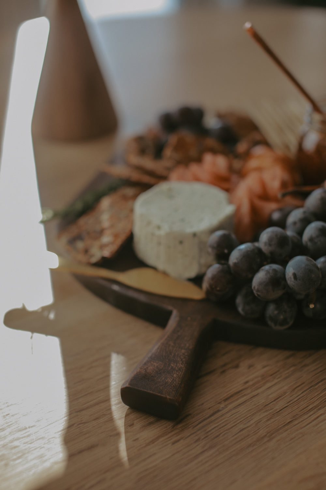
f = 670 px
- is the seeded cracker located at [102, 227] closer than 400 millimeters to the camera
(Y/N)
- N
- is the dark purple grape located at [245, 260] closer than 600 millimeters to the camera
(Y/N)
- Y
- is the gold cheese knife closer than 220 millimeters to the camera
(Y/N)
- N
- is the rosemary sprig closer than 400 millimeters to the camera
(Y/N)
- N
